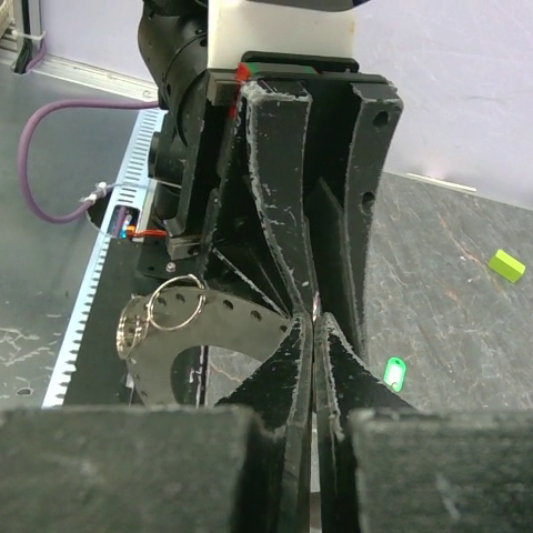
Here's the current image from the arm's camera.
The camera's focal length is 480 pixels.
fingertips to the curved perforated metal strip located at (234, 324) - 5.9 cm
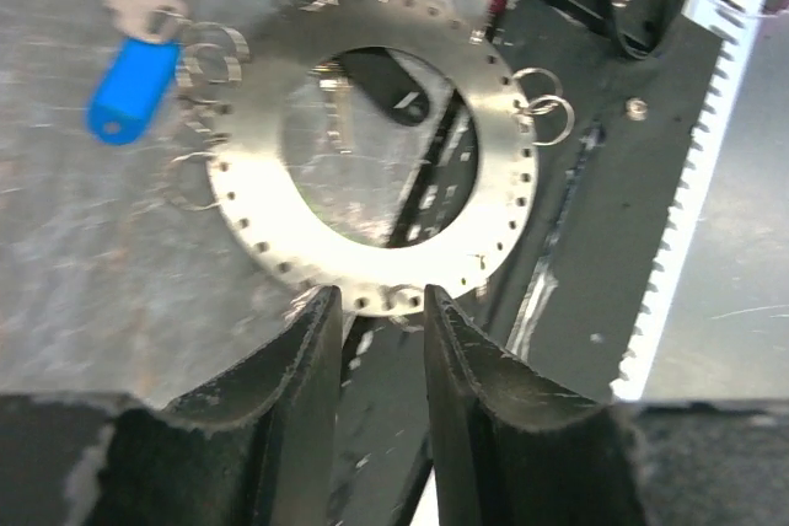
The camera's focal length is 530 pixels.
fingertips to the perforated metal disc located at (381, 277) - 6.7 cm
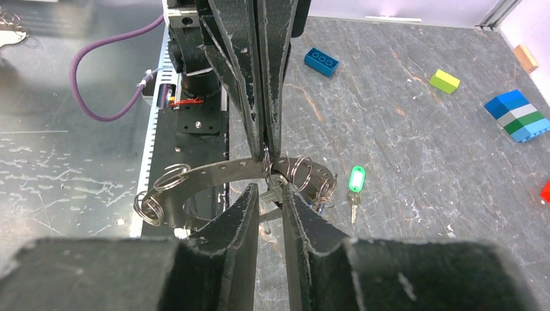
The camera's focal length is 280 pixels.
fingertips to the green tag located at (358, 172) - 34.9 cm
